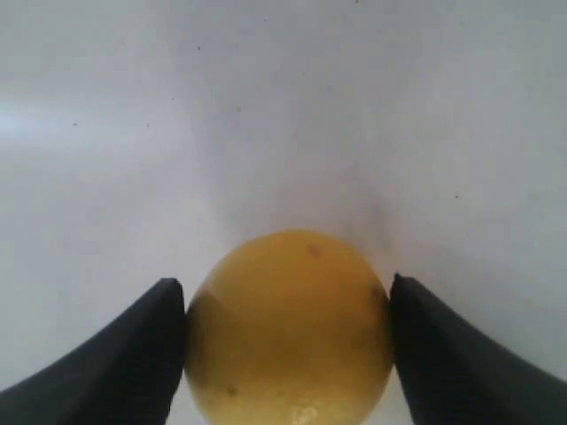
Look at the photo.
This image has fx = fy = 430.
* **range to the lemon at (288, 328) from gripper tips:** 2 cm
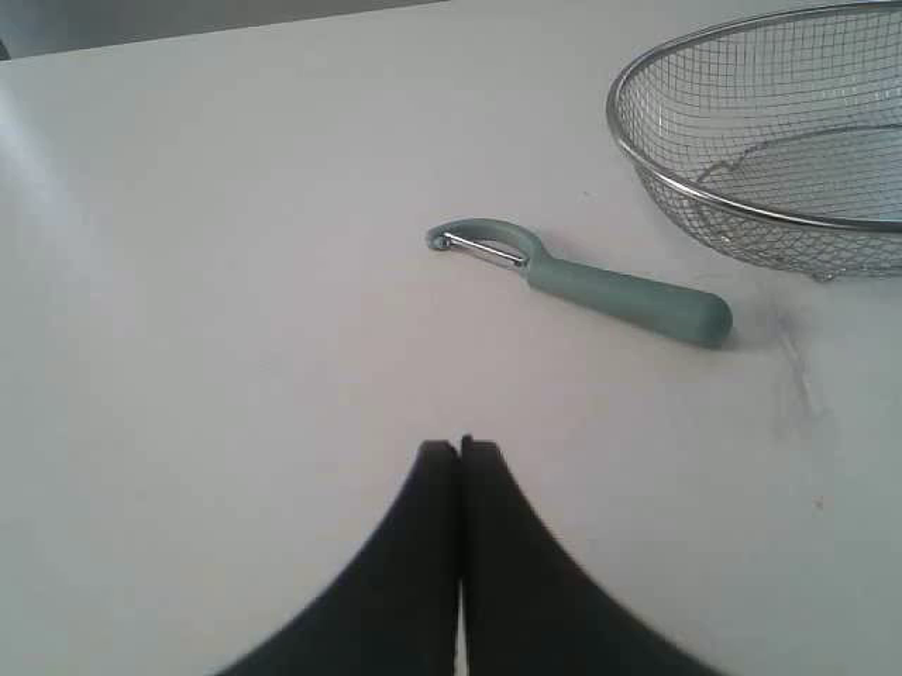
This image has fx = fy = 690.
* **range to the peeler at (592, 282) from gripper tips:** 22 cm
